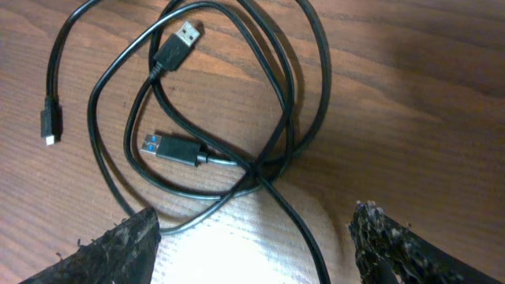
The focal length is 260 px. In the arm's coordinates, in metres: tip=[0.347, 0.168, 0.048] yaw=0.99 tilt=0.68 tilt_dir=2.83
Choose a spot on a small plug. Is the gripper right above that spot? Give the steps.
Small plug: at (51, 125)
Going straight down, the gripper lands at: (270, 221)
Gap right in the picture ~ -0.160 m
Gap up in the picture ~ 0.064 m
Picture right, in the arm's axes = (cos(yaw), sin(yaw)) = (cos(0.99), sin(0.99)) = (0.549, 0.836)
Picture up, in the arm's axes = (-sin(yaw), cos(yaw)) = (-0.836, 0.549)
Move = gap right * picture right + gap up * picture up = -0.160 * (0.549, 0.836) + 0.064 * (-0.836, 0.549) = (-0.141, -0.099) m
Target = tip + move = (0.347, 0.168) + (-0.141, -0.099) = (0.206, 0.069) m
Length of the move = sqrt((-0.141)**2 + (-0.099)**2) = 0.172 m
Lined up (within 0.02 m)? 0.172 >= 0.02, so no
